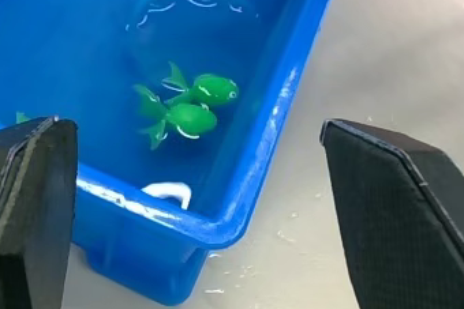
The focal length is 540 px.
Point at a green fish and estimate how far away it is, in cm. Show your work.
Pixel: (209, 90)
Opposite edges: (162, 84), (236, 86)
Size in the image = √((236 − 162)² + (86 − 84)²) = 74 px
Actual size ≈ 3.4 cm
Depth = focal length × actual size ÷ size in the image = 540 × 3.4 ÷ 74 = 24.8 cm
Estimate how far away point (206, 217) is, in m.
0.159
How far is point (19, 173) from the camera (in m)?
0.067
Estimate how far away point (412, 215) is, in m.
0.066
